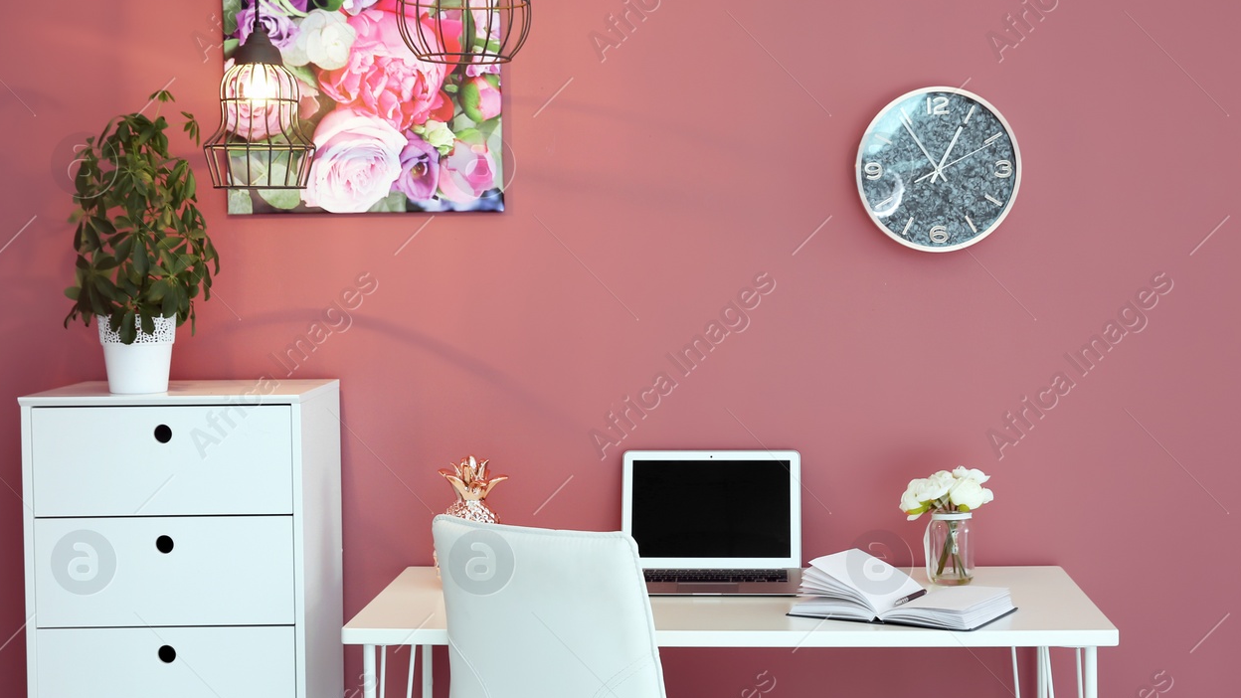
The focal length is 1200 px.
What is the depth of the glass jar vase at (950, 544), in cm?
238.7
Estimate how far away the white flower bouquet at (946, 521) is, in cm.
238.1
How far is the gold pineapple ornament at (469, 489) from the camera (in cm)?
242.0
